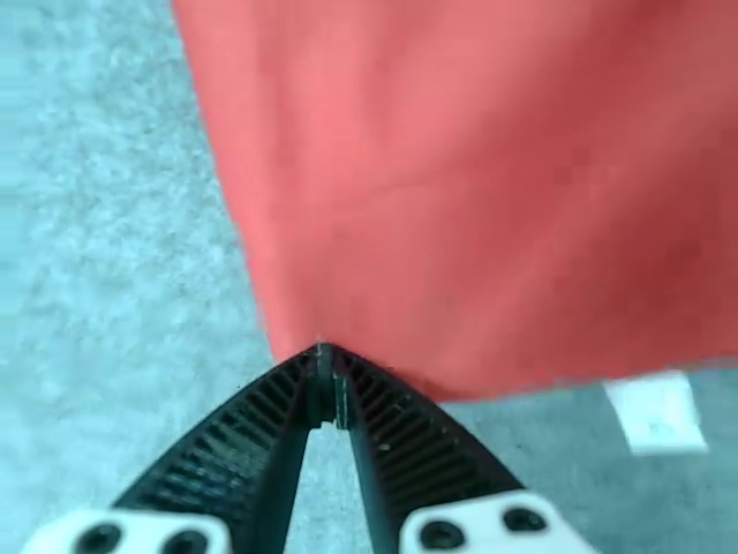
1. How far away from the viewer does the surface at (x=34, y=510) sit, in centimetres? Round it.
Roughly 16 centimetres.
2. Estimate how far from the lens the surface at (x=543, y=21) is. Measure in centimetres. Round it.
Roughly 11 centimetres.
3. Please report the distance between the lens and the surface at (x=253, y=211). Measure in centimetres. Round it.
Roughly 12 centimetres.
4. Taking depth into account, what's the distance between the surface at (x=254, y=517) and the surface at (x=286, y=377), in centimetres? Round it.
Roughly 4 centimetres.
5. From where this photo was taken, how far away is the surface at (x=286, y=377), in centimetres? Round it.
Roughly 11 centimetres.
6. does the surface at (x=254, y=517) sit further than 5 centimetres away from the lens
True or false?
True.
